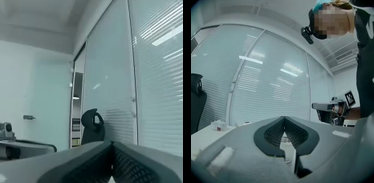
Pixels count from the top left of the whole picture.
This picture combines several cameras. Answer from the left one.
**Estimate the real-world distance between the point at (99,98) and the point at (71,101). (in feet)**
~4.6 feet.

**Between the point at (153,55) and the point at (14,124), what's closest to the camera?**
The point at (153,55).

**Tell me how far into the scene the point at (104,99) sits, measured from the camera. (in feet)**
~3.7 feet.

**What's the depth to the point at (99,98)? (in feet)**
~4.0 feet.

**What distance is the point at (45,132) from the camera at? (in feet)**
~7.4 feet.

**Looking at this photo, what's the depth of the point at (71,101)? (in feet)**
~8.3 feet.

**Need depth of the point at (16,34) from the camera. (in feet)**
~7.8 feet.

